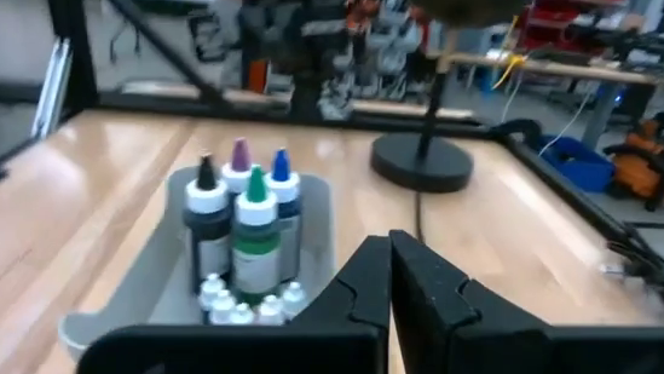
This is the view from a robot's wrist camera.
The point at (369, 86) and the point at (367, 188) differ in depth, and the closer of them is the point at (367, 188).
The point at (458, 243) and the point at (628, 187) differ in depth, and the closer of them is the point at (458, 243).
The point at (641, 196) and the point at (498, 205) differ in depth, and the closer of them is the point at (498, 205).
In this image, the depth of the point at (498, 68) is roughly 6.9 feet.
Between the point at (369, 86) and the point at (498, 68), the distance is 2.4 feet.
